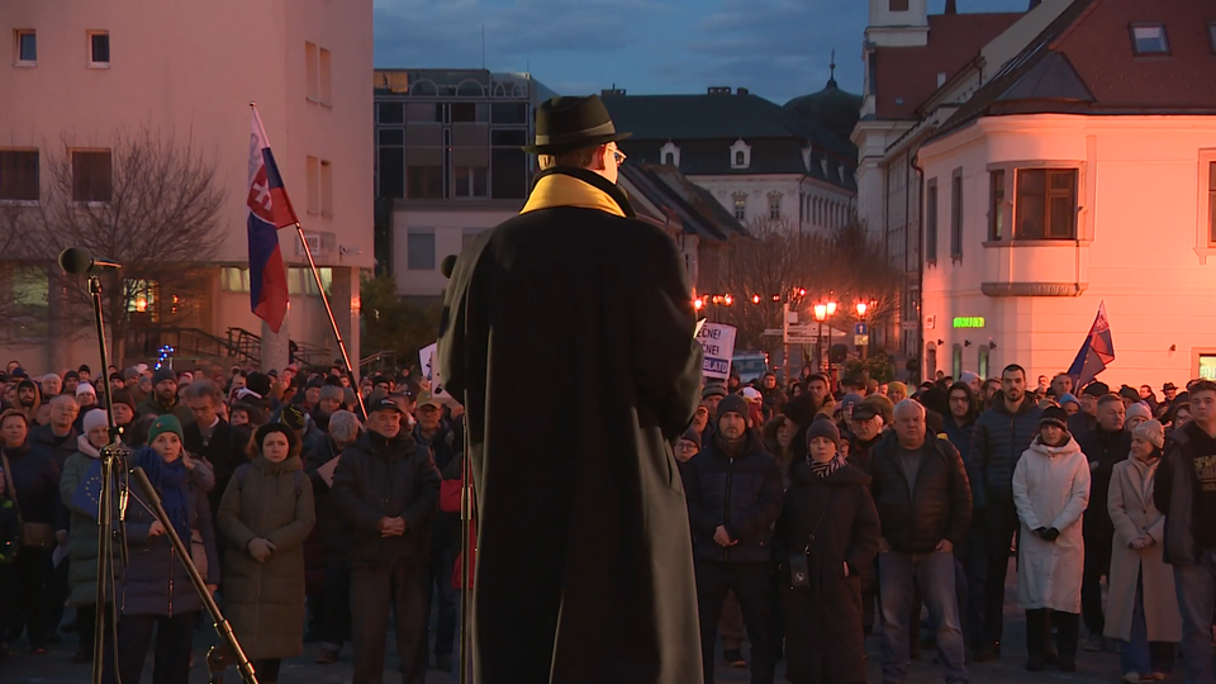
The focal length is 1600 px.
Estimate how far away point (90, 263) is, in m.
5.148
